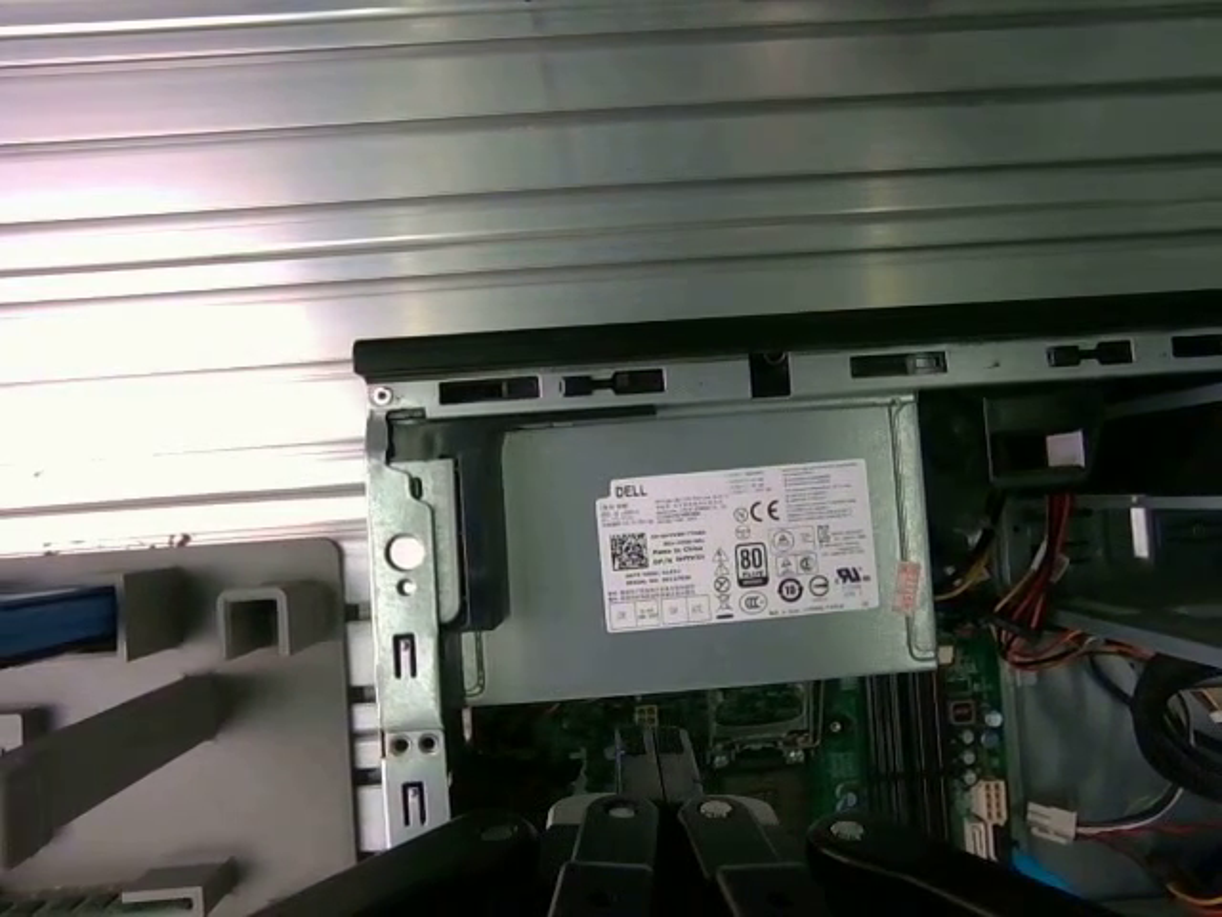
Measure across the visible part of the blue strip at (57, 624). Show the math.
Real size: about 2.5 cm
Opposite edges: (54, 591), (61, 653)
Size in pixels = sqrt((61 - 54)^2 + (653 - 591)^2) = 62 px
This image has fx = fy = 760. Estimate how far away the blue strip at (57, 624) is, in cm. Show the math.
Depth = focal length * real size / size in pixels = 760 * 2.5 / 62 = 30.6 cm
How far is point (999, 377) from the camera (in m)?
0.208
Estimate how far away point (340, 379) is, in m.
0.372
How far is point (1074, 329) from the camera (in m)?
0.208
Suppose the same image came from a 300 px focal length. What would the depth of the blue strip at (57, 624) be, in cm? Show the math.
Depth = focal length * real size / size in pixels = 300 * 2.5 / 62 = 12.1 cm
